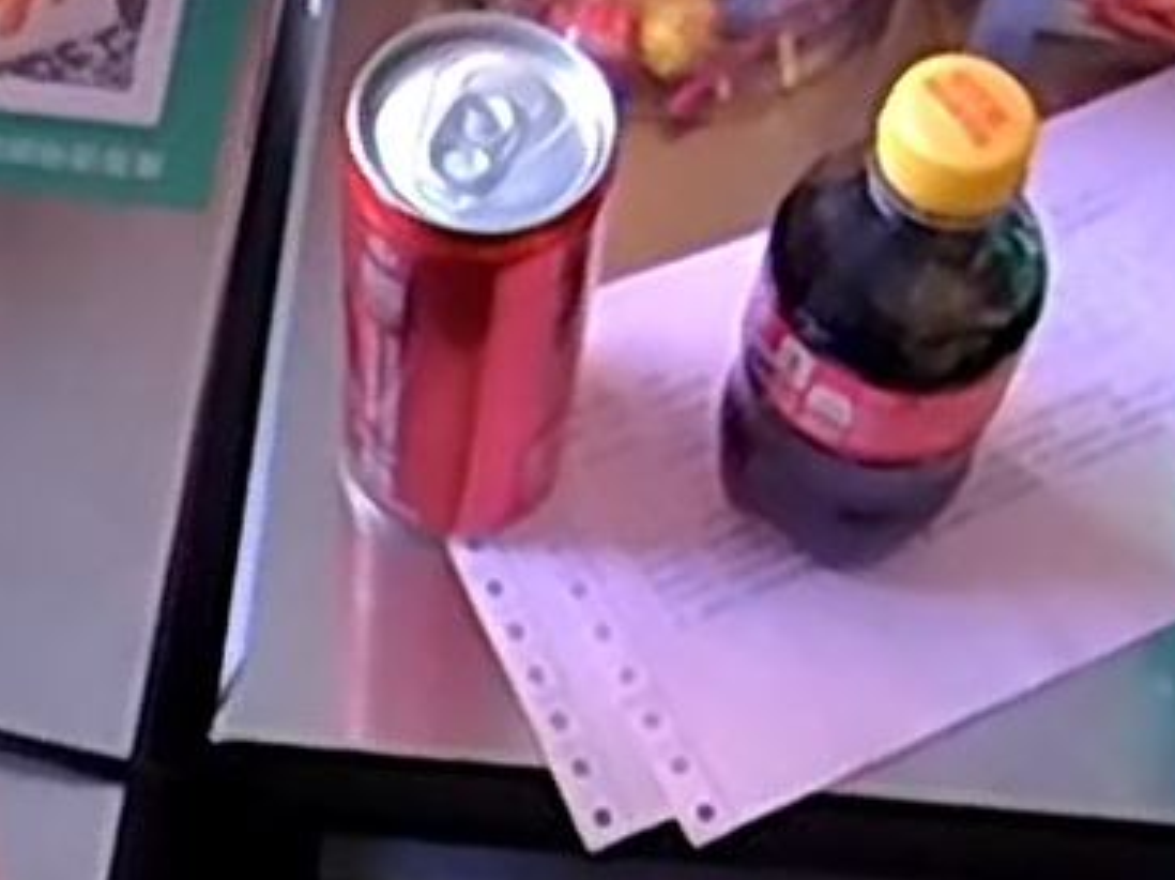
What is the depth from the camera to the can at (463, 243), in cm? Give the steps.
Edge pixels: (490, 13), (443, 540)
Real size parallel to the image plane ~ 11.9 cm
Size in the image = sqrt((490 - 443)**2 + (540 - 13)**2) = 529 px
Focal length ~ 2390 px
Depth = focal length * real size / size in the image = 2390 * 11.9 / 529 = 53.8 cm
